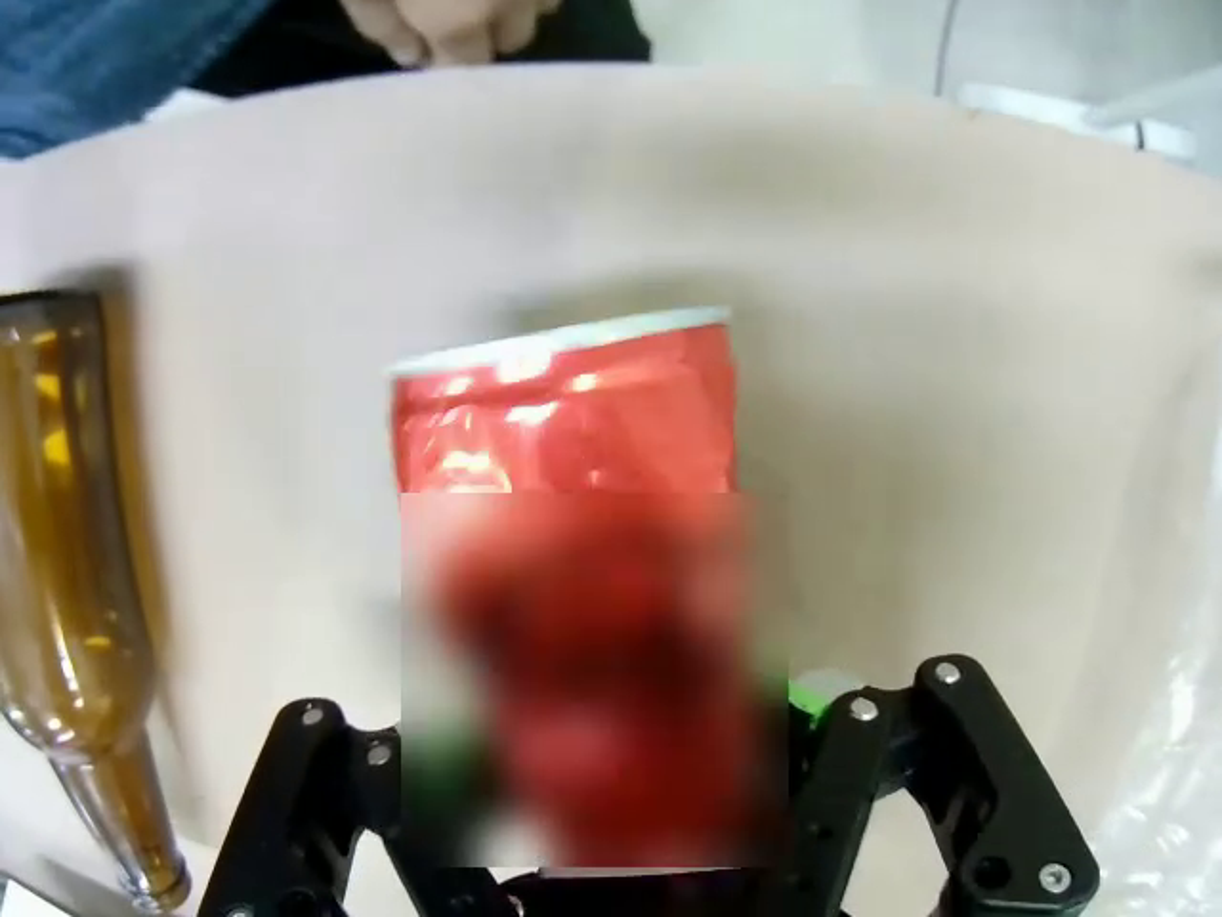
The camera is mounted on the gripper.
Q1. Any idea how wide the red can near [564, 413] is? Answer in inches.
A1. The span of the red can near [564, 413] from edge to edge is 1.9 in.

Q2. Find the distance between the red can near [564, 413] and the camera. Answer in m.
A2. From the lens, the red can near [564, 413] is about 0.106 m away.

